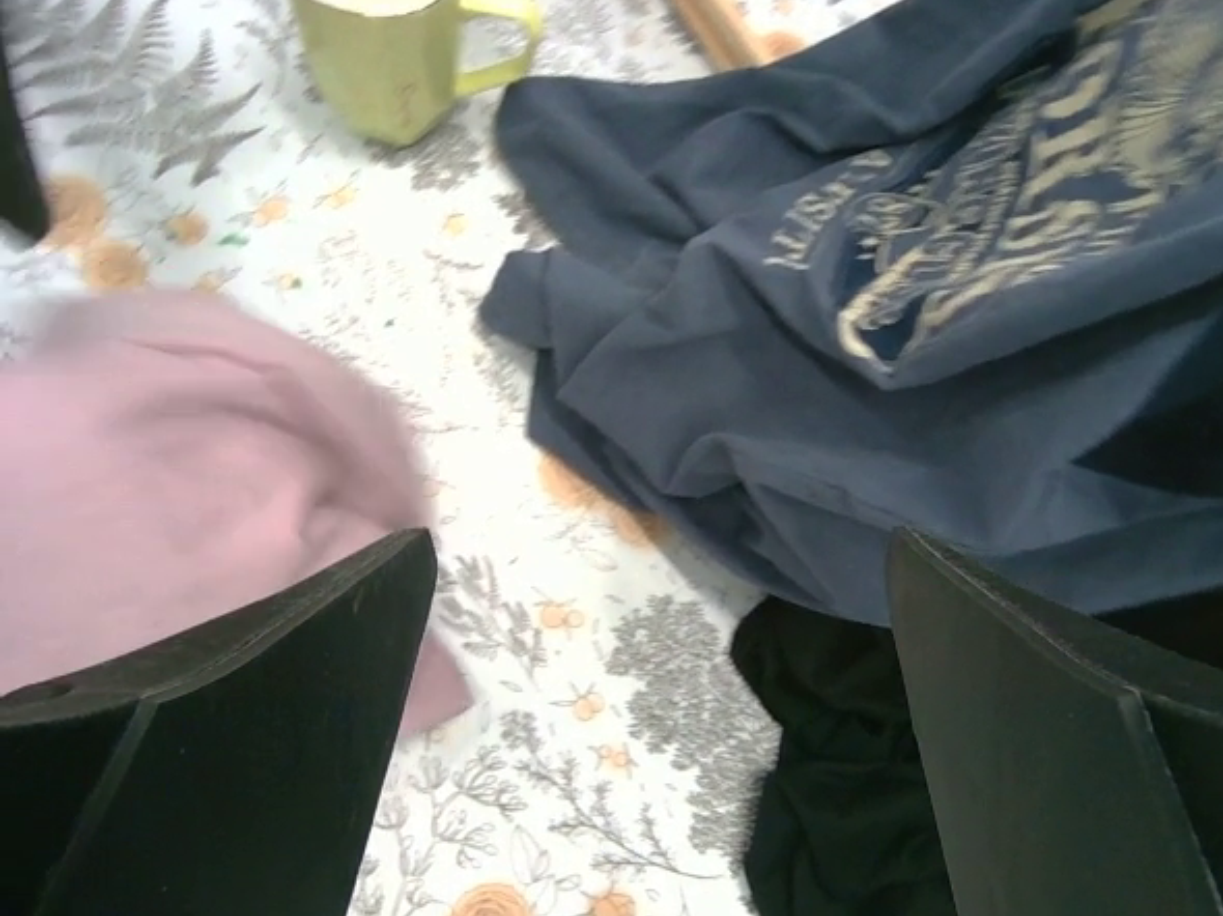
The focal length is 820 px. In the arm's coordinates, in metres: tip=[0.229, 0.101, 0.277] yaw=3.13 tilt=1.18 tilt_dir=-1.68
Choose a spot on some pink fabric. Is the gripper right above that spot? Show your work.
Pink fabric: pixel (195, 461)
Going straight down, the gripper lands at: (543, 638)
Offset right in the image ~ -0.158 m
Offset up in the image ~ 0.070 m
Image right, in the arm's axes = (cos(yaw), sin(yaw)) = (cos(3.13), sin(3.13)) = (-1.000, 0.012)
Image up, in the arm's axes = (-sin(yaw), cos(yaw)) = (-0.012, -1.000)
Move = offset right * image right + offset up * image up = -0.158 * (-1.000, 0.012) + 0.070 * (-0.012, -1.000) = (0.157, -0.072) m
Goal = tip + move = (0.229, 0.101) + (0.157, -0.072) = (0.386, 0.029) m
Length of the move = sqrt(0.157**2 + (-0.072)**2) = 0.173 m
Lined up (within 0.02 m)? 0.173 >= 0.02, so no
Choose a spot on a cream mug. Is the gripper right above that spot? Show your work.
Cream mug: pixel (384, 5)
Going straight down, the gripper lands at: (543, 638)
Offset right in the image ~ -0.089 m
Offset up in the image ~ 0.260 m
Image right, in the arm's axes = (cos(yaw), sin(yaw)) = (cos(3.13), sin(3.13)) = (-1.000, 0.012)
Image up, in the arm's axes = (-sin(yaw), cos(yaw)) = (-0.012, -1.000)
Move = offset right * image right + offset up * image up = -0.089 * (-1.000, 0.012) + 0.260 * (-0.012, -1.000) = (0.086, -0.261) m
Goal = tip + move = (0.229, 0.101) + (0.086, -0.261) = (0.315, -0.160) m
Length of the move = sqrt(0.086**2 + (-0.261)**2) = 0.275 m
Lined up (within 0.02 m)? 0.275 >= 0.02, so no
